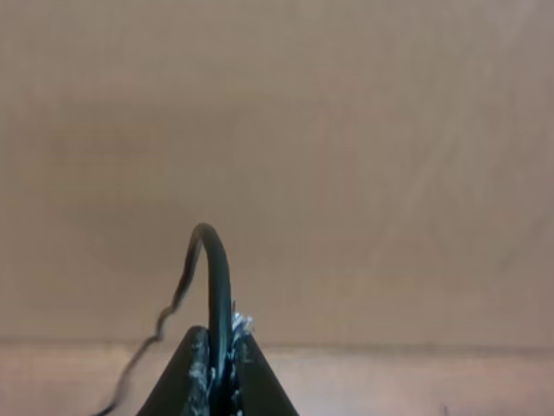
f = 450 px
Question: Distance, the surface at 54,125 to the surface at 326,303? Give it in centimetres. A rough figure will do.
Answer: Roughly 33 centimetres.

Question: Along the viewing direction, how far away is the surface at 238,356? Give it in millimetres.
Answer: Roughly 78 millimetres.

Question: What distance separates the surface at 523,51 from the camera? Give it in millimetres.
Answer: Roughly 294 millimetres.

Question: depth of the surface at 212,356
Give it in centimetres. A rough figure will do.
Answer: Roughly 8 centimetres.

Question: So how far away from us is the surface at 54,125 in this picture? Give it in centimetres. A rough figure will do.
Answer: Roughly 29 centimetres.

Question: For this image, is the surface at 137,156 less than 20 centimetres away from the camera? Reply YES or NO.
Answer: NO.

